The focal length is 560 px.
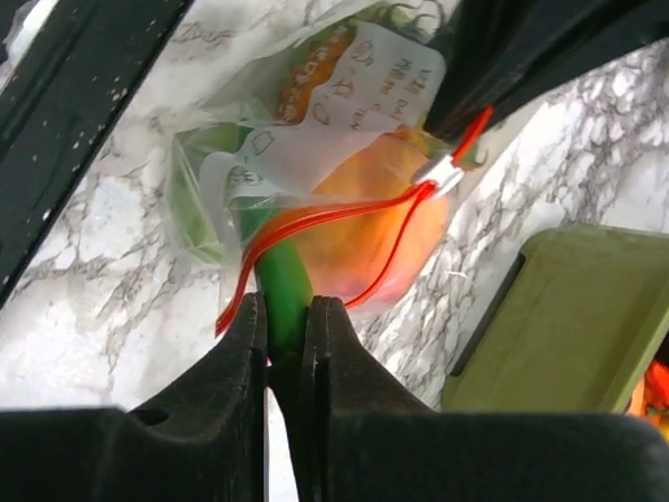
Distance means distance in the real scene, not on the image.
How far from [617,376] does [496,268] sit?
165mm

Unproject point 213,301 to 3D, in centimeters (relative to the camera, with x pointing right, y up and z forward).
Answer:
(-8.8, -3.6, 41.1)

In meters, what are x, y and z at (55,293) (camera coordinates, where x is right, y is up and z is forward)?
(-0.183, -0.028, 0.364)

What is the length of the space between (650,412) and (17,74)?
1.905ft

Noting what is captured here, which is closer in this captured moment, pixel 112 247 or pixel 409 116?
pixel 409 116

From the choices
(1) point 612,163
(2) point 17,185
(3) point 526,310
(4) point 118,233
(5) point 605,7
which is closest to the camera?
(5) point 605,7

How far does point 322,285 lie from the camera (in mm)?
181

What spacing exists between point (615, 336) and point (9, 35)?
43.0cm

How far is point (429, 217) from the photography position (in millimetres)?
194

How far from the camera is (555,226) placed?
21.10 inches

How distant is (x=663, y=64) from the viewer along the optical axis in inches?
21.83

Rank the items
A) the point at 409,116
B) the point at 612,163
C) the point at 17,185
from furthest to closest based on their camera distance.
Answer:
the point at 612,163
the point at 17,185
the point at 409,116

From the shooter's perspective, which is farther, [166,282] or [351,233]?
[166,282]

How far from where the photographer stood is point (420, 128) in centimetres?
21.5

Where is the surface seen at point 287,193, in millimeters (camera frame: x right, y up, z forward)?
(-16, 20, 190)

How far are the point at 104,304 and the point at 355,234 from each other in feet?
0.852

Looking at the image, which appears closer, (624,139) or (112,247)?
(112,247)

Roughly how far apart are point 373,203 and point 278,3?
0.264 metres

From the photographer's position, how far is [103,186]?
36.3 centimetres

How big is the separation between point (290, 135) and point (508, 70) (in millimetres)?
83

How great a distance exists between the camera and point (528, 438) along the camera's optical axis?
3.4cm

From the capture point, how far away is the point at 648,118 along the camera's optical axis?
22.10 inches

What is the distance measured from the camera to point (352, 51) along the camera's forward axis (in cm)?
23.5
